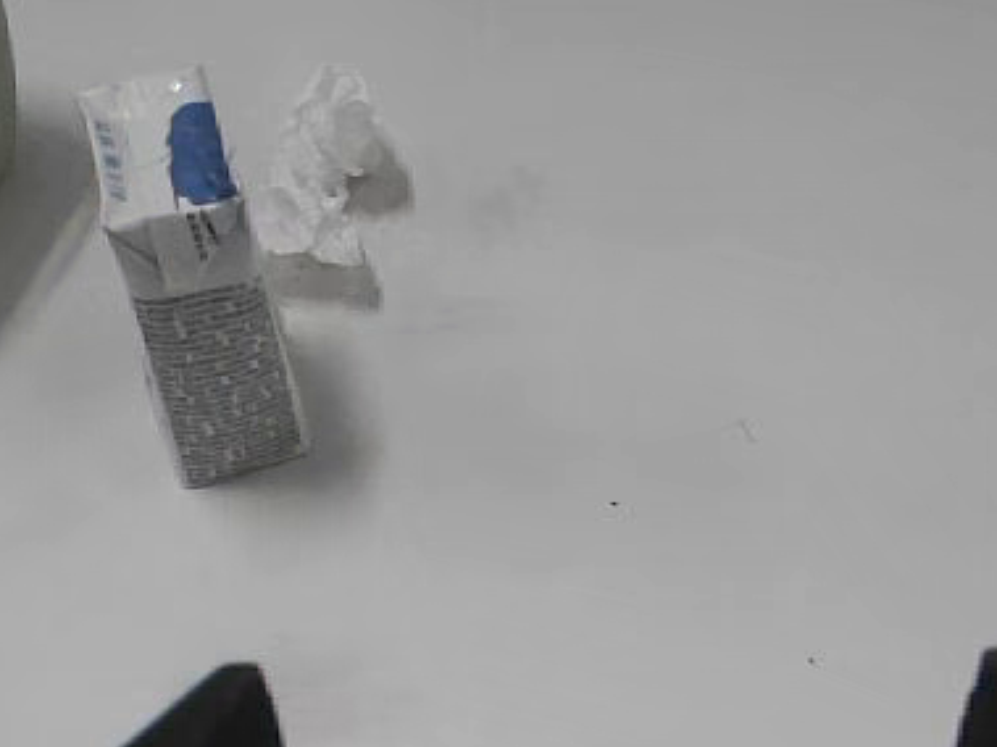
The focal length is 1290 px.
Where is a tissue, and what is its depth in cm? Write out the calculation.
Location: (330, 148)
Edge pixels: (274, 153), (367, 173)
Apparent size = √((367 - 274)² + (173 - 153)²) = 95 px
Physical size ≈ 3.4 cm
Depth = focal length · physical size / apparent size = 1290 · 3.4 / 95 = 46.2 cm
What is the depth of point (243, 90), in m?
0.524
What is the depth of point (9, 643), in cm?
36.5
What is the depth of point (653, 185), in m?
0.499
